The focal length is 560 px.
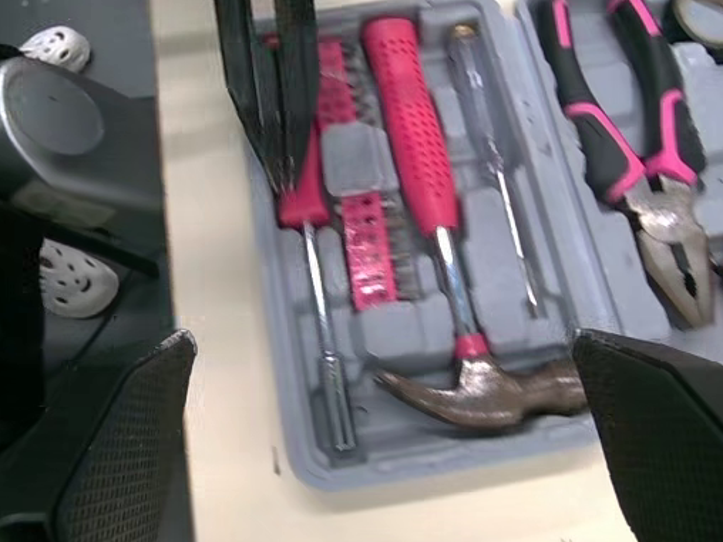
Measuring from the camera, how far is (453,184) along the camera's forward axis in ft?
0.76

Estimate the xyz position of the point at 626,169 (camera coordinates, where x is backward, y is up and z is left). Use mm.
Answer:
(-224, 40, -105)

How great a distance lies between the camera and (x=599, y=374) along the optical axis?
95mm

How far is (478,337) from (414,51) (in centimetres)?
12.9

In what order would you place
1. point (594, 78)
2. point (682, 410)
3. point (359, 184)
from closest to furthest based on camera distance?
point (682, 410) → point (359, 184) → point (594, 78)

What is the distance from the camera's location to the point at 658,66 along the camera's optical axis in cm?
24.3

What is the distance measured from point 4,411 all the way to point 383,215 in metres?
0.21

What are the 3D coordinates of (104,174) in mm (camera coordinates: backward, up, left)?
(-347, 61, 162)

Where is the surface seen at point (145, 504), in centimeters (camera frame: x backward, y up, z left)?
(-7.4, -3.2, 3.0)

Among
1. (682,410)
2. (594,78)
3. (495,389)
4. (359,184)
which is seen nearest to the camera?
(682,410)

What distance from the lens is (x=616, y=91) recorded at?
0.25 m

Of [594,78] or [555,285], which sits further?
[594,78]

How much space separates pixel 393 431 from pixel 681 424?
143 mm

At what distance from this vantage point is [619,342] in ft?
0.30

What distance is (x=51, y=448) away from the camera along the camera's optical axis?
60mm

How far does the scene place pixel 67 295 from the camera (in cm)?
88.8

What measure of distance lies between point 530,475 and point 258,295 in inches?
5.06

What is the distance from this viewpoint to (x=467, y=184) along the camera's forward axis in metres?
0.23

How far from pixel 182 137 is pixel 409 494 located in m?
0.18

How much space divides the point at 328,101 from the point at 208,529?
177 mm

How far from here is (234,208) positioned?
0.799 feet

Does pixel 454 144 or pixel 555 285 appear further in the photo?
pixel 454 144

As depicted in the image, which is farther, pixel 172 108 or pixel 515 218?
pixel 172 108
